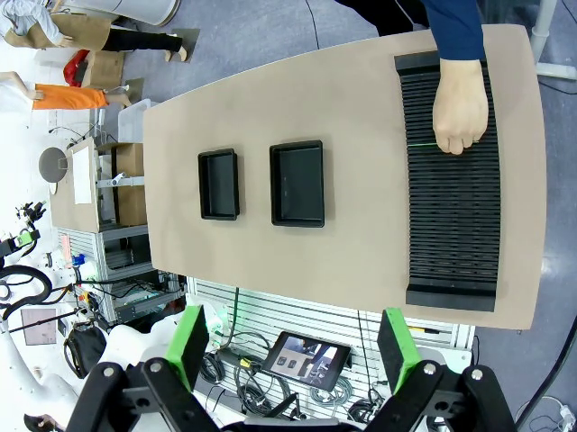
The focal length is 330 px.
The estimated depth of the spot at pixel [151, 311] from the camera is 7.8 feet.
From the lens, the long black slotted rack @ [450, 198] is about 1.8 feet away.
The long black slotted rack @ [450, 198] and the spot at pixel [125, 77] sit about 10.5 feet from each other.
The distance between the lens and the spot at pixel [178, 92] is 7.3 feet.
From the camera's viewpoint, the closer of the spot at pixel [30, 320] and the spot at pixel [125, 77] is the spot at pixel [30, 320].
Of the spot at pixel [322, 32] and the spot at pixel [119, 68], the shallower in depth is the spot at pixel [322, 32].
The real-world distance between the spot at pixel [207, 274] and the spot at pixel [178, 92] is approximately 5.9 feet.
From the lens, the spot at pixel [207, 274] is about 3.2 feet away.
